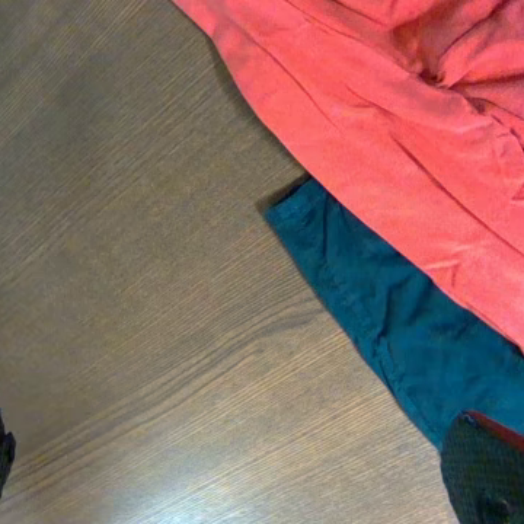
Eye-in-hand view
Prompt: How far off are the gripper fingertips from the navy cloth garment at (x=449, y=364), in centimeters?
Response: 27.2

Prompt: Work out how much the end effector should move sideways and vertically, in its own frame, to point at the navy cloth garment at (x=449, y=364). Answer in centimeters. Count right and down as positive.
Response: +15.0, +12.5

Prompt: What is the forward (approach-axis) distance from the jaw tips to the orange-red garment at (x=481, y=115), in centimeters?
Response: 21.3

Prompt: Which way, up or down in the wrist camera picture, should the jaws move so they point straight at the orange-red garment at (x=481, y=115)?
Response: up

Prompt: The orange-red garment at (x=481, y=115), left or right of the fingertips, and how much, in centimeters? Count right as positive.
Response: +14.7

